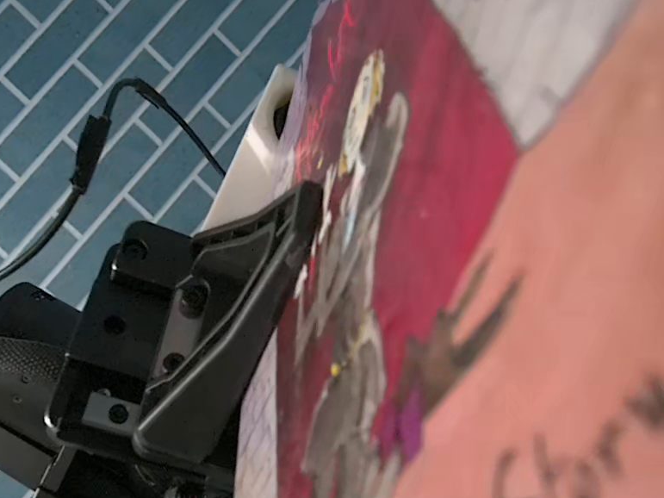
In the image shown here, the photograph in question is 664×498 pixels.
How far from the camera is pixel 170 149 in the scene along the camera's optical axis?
63.1cm

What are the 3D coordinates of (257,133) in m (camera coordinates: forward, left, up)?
(0.198, 0.025, 0.034)

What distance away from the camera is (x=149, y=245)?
174 mm

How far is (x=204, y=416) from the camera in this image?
0.141 metres

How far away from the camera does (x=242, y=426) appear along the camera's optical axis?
0.436ft

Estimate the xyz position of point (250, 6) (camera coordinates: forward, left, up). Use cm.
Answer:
(66.6, 9.1, 24.3)

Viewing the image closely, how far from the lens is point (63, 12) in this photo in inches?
24.51

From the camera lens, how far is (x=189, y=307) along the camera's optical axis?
164 mm

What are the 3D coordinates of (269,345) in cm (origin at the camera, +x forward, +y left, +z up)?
(13.3, 1.4, -2.1)

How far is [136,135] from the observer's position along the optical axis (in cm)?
62.5

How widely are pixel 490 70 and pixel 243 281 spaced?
11.3 cm

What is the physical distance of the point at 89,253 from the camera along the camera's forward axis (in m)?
0.602

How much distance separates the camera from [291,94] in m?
0.194
